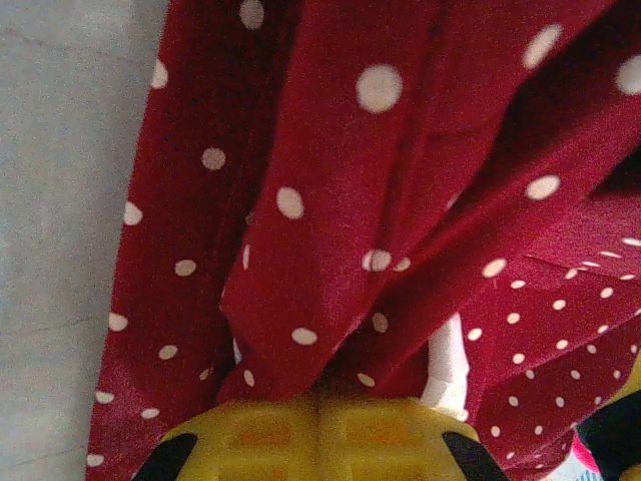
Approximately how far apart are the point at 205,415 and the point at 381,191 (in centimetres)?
4.9

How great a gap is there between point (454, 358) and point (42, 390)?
0.072 m

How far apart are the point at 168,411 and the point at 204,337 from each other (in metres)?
0.018

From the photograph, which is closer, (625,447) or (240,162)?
(240,162)

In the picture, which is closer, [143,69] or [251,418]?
[143,69]

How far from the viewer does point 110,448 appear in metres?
0.077

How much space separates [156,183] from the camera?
0.183ft

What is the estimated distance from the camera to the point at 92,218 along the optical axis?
0.054 metres

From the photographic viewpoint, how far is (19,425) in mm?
68

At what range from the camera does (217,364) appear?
0.076 m

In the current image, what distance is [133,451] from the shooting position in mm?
77

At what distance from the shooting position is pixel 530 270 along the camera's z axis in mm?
92

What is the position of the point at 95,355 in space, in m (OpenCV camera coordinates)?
(-0.038, 0.020, 0.068)

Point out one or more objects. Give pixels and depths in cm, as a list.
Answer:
- red skirt (381,180): 4.8 cm

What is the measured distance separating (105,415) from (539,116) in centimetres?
8.3

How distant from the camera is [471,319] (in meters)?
0.087

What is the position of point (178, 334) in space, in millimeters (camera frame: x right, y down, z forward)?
(-24, 16, 70)

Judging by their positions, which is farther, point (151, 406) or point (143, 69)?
point (151, 406)
